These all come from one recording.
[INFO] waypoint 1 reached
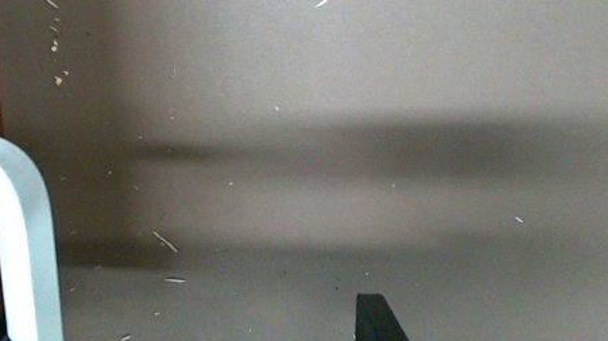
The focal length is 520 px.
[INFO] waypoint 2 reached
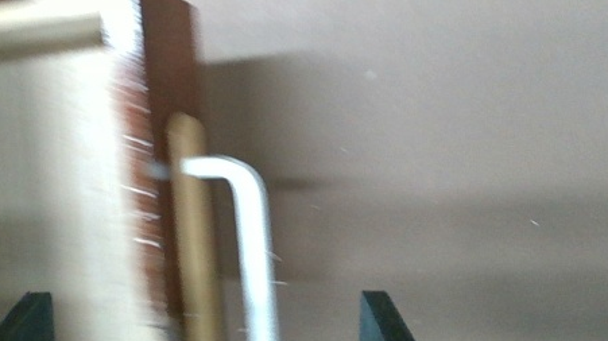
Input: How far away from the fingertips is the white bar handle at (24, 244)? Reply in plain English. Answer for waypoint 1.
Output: I'd put it at 67 millimeters.
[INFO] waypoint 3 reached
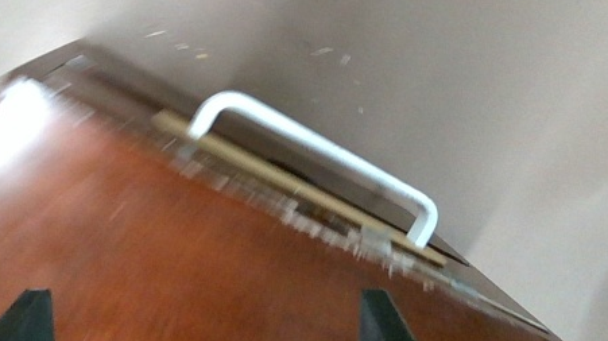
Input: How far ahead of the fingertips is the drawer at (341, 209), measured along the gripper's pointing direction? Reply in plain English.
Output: Around 141 millimeters forward.
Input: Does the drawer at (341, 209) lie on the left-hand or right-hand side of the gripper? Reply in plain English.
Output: For the drawer at (341, 209), it's right.
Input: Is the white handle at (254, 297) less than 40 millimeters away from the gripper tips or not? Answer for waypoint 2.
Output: no
